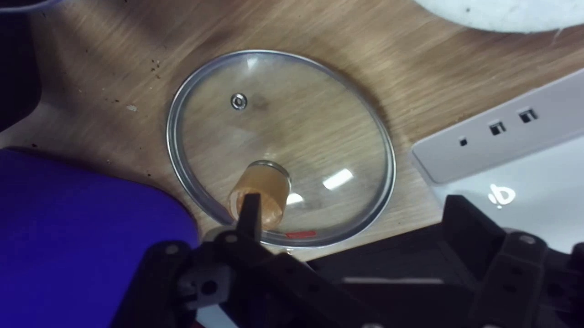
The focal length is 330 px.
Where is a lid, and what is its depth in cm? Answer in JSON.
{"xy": [292, 128], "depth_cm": 23.2}
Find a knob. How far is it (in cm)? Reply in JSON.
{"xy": [269, 181], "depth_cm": 20.8}
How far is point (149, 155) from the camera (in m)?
0.281
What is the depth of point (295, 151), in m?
0.241
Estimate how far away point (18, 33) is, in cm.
23.2
